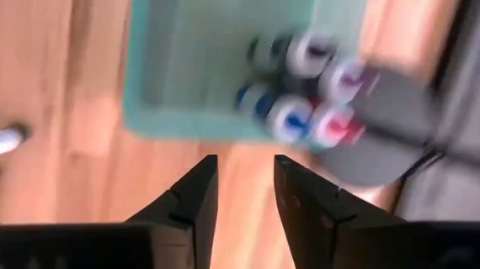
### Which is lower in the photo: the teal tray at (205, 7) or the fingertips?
In the photo, the fingertips appear lower than the teal tray at (205, 7).

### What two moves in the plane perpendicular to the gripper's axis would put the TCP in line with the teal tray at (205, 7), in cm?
Move the gripper 2.6 centimeters to the left and 6.4 centimeters up.

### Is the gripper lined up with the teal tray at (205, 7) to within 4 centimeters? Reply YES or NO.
NO

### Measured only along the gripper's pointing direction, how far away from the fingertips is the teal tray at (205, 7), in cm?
17.7 centimeters or so.

